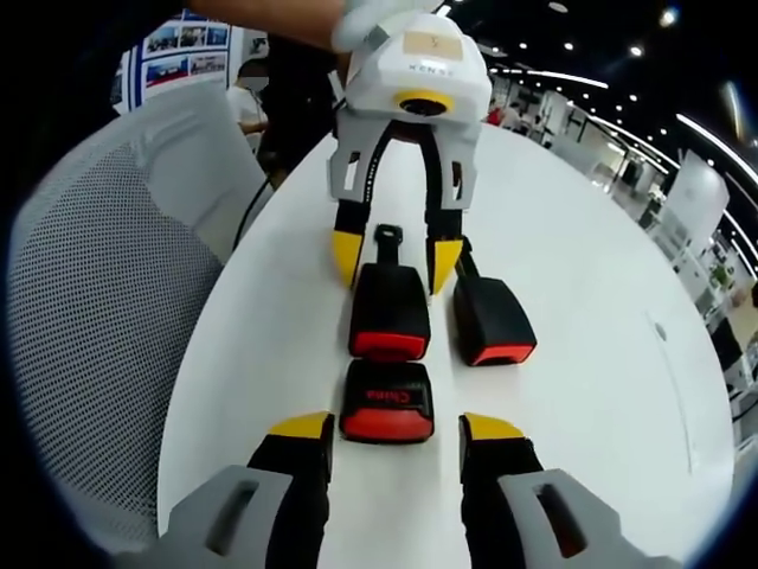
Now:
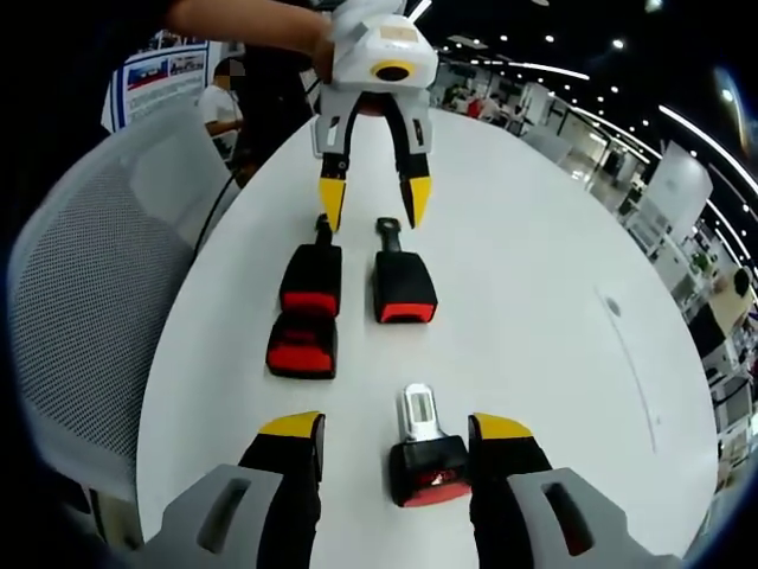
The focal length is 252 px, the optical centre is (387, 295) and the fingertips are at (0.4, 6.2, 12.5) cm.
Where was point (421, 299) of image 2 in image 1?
[520, 339]
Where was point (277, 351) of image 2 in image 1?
[357, 416]
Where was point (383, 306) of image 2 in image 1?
[479, 349]
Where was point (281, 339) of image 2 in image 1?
[361, 401]
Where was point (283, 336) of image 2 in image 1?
[364, 397]
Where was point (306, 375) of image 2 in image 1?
[394, 441]
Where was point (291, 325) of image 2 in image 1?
[373, 383]
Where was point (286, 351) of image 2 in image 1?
[368, 416]
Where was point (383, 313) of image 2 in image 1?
[478, 356]
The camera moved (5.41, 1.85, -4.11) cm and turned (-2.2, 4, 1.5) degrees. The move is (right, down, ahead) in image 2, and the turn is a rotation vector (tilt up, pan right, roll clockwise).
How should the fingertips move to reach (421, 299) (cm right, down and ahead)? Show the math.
In image 1: (520, 339)
Lens distortion: too large to triangulate
Estimated depth ≈ 20.3 cm
Right of the camera = (x - centre x) · depth / focal length = (421 - 387) · 20.3 / 252 = 2.7 cm
Down from the camera = (y - centre y) · depth / focal length = (299 - 295) · 20.3 / 252 = 0.3 cm
From the fingertips = (right, down, depth) - fingertips = (2.7, 0.3, 20.3) - (0.4, 6.2, 12.5) = (2.3, -5.9, 7.8) cm
Is that point where the fingertips would close? no
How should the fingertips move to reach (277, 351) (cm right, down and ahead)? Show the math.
In image 1: (357, 416)
Lens distortion: too large to triangulate
Estimated depth ≈ 15.8 cm
Right of the camera ≈ -7.5 cm
Down from the camera ≈ 3.9 cm
From the fingertips = (right, down, depth) - fingertips = (-7.5, 3.9, 15.8) - (0.4, 6.2, 12.5) = (-7.9, -2.3, 3.3) cm
Is that point where the fingertips would close? no
